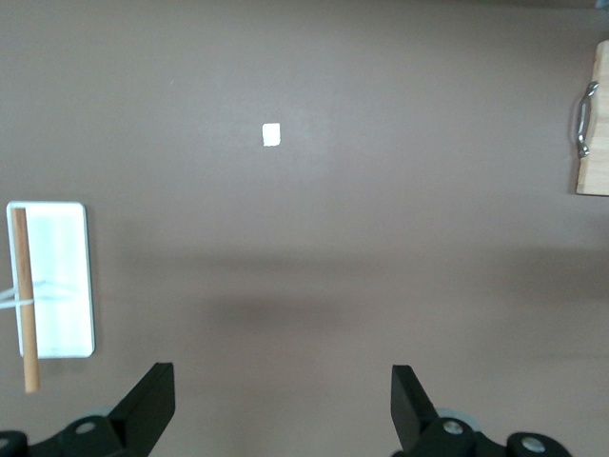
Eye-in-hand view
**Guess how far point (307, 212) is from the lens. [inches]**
approx. 22.8 inches

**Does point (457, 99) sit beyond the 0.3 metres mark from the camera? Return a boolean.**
true

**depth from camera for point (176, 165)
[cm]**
approx. 55.3 centimetres

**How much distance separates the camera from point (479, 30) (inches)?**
approx. 22.1 inches

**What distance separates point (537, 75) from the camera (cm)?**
approx. 57.8 centimetres

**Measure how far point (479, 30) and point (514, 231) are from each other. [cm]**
approx. 32.2 centimetres

